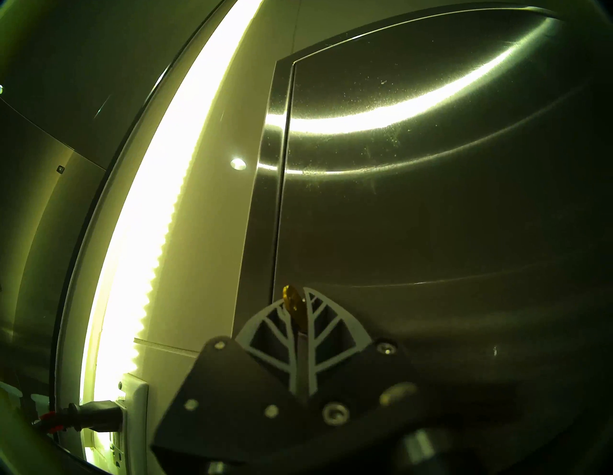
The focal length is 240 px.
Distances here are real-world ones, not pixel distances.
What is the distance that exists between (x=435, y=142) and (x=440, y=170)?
20 millimetres

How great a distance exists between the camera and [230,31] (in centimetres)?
37.3

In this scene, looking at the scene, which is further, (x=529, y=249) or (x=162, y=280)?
(x=162, y=280)

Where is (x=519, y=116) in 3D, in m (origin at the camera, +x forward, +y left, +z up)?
(0.101, -0.118, 0.065)

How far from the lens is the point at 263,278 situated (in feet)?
0.46

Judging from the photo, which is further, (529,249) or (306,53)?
(306,53)

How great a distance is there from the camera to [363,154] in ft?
0.47

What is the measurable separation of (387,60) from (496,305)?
7.45 inches

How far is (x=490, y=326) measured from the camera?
0.08 m

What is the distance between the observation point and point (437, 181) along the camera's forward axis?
0.11 m

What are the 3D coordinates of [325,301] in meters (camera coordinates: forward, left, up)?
(0.107, -0.011, -0.031)

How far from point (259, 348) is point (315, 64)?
0.809 feet

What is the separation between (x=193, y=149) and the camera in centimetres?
26.6

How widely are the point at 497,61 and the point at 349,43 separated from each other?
13.7cm

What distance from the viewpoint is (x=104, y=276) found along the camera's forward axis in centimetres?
18.8

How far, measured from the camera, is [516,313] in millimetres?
76

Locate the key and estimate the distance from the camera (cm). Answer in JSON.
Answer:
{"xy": [294, 303], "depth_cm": 11.2}

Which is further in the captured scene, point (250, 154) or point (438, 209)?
point (250, 154)
